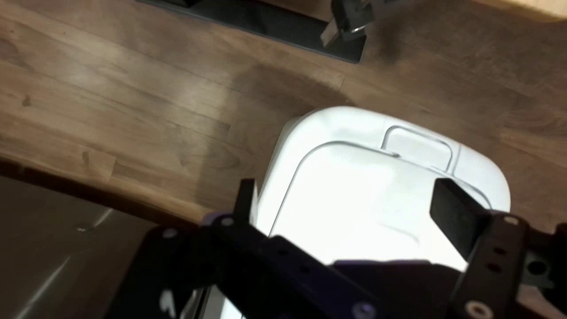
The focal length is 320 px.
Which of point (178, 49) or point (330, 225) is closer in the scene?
point (330, 225)

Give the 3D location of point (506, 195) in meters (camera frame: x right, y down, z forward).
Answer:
(0.287, 0.045, 0.421)

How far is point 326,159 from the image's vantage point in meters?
0.382

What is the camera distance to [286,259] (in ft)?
0.292

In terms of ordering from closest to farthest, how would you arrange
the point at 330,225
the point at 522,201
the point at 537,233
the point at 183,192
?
the point at 537,233 → the point at 330,225 → the point at 183,192 → the point at 522,201

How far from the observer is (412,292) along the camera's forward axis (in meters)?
0.085

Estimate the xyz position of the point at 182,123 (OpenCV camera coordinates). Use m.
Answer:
(-0.301, -0.109, 0.954)

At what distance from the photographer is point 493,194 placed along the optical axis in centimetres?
41.5

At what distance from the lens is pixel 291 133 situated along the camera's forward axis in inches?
15.30

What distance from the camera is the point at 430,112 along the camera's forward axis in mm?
1008

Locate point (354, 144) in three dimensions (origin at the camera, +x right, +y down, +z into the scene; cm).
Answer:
(8.2, -1.9, 38.5)

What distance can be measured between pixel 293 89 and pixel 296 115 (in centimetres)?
7.7

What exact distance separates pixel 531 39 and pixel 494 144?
328 mm

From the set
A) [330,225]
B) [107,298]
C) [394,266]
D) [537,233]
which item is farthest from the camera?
[107,298]

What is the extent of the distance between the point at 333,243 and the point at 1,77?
103.8 cm

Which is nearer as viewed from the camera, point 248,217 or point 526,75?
point 248,217

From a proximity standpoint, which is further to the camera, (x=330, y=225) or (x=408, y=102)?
(x=408, y=102)

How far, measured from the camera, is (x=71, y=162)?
95.4cm

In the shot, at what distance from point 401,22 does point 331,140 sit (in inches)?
29.13

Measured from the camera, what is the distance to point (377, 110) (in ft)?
3.261

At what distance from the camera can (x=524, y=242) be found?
102mm

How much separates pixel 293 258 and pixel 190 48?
936mm

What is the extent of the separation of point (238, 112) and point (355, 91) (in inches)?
13.99
